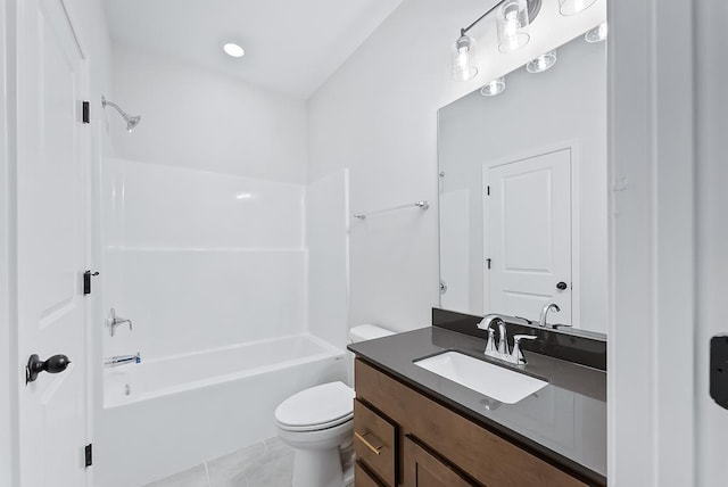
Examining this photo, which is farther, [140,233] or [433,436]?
[140,233]

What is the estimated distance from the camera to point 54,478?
3.11 ft

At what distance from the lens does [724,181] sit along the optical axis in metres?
0.33

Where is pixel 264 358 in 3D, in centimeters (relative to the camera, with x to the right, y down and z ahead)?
(-88, 102, 277)

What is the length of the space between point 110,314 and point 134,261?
0.50 meters

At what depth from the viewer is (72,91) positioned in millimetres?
1197

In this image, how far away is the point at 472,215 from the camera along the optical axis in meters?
1.48

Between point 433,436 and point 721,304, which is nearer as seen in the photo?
point 721,304

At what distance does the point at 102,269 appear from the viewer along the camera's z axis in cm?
168

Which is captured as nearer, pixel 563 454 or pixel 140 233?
pixel 563 454

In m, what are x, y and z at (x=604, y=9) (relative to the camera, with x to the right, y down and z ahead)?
(0.79, -0.76, 1.03)

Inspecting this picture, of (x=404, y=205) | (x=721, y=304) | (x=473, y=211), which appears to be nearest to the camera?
(x=721, y=304)

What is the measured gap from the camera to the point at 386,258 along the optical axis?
2.02m

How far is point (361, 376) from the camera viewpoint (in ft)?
4.06

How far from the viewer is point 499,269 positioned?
4.52 ft

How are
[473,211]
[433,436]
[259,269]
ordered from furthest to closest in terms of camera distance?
[259,269]
[473,211]
[433,436]

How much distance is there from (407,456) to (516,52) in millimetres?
1561

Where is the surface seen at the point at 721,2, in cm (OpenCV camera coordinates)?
(38, -26, 33)

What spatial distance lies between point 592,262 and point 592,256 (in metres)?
0.02

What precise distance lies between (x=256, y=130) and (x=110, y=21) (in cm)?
112

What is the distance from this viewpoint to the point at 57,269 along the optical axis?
1006 millimetres

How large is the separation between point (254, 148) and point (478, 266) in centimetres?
225

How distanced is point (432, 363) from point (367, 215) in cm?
119
